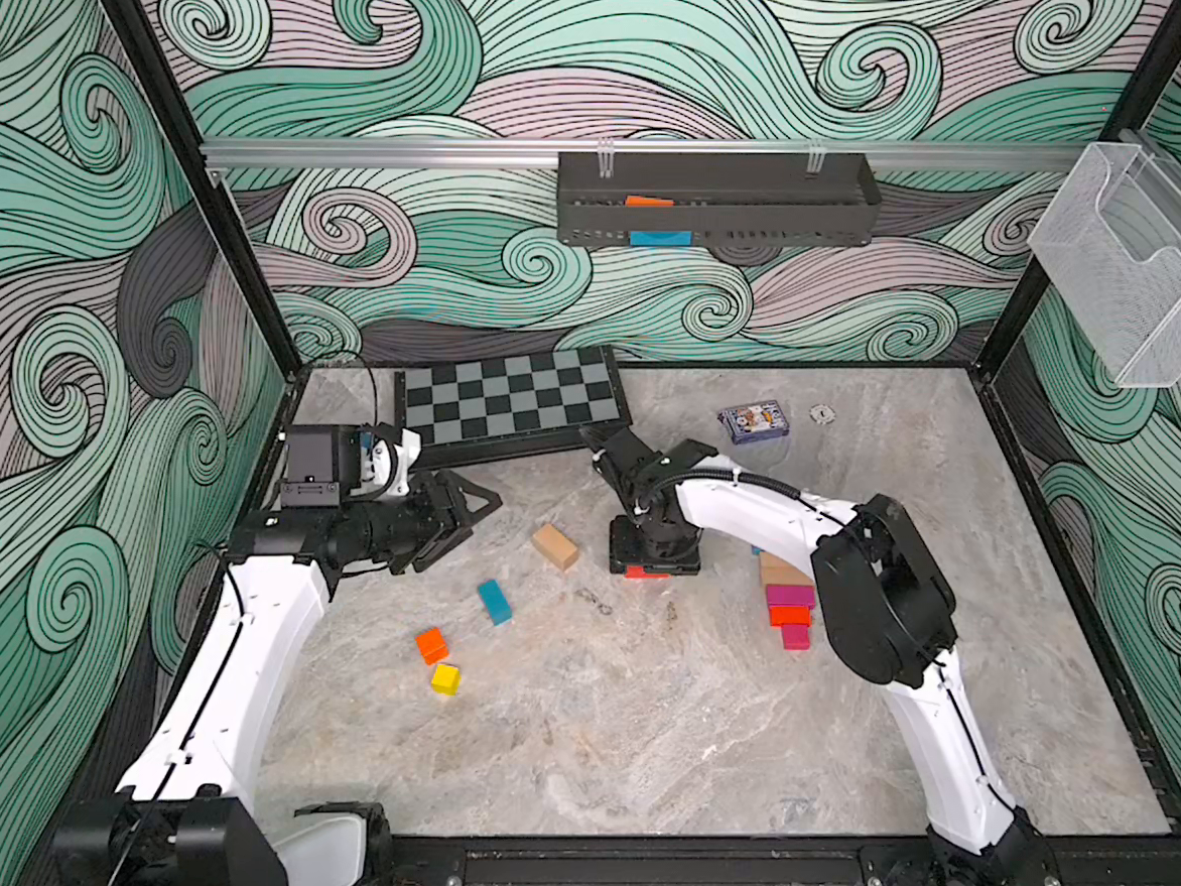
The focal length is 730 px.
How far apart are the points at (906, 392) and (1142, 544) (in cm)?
39.3
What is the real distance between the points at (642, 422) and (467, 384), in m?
0.283
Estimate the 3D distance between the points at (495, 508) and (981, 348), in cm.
92.5
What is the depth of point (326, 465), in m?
0.621
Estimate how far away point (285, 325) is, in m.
1.210
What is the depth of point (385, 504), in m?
0.691
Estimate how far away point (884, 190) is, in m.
1.035
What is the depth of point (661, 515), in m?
0.754
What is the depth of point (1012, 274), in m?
1.147
